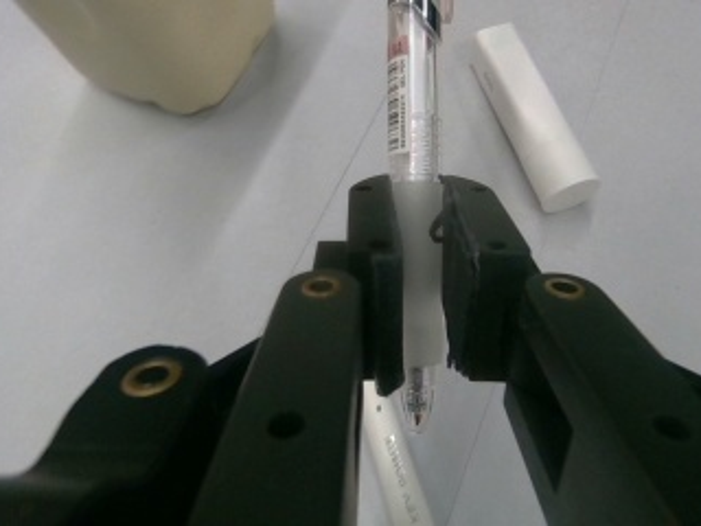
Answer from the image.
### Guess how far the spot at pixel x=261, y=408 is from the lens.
About 5.6 centimetres

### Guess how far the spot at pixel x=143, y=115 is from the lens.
About 23.4 centimetres

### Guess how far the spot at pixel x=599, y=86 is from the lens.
About 22.0 centimetres

